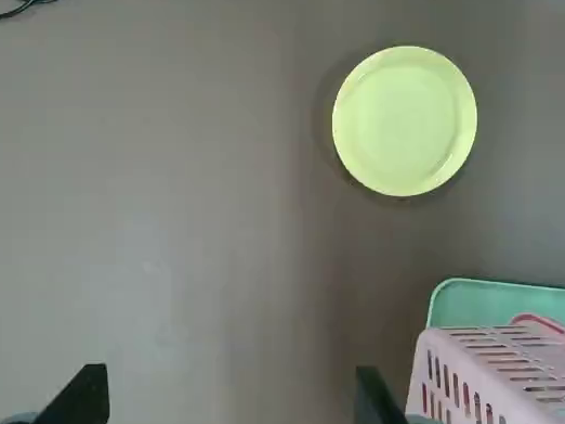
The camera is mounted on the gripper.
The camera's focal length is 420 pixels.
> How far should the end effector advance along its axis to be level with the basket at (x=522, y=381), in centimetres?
Approximately 16.9cm.
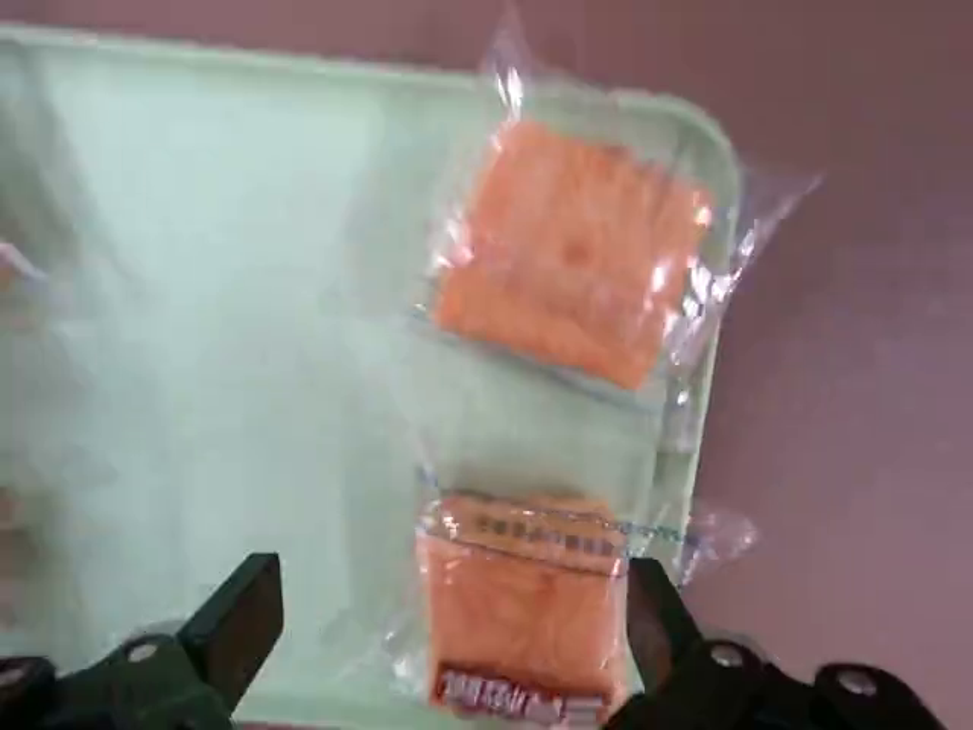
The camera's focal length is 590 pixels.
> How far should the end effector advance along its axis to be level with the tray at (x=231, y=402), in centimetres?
Approximately 8.5cm.
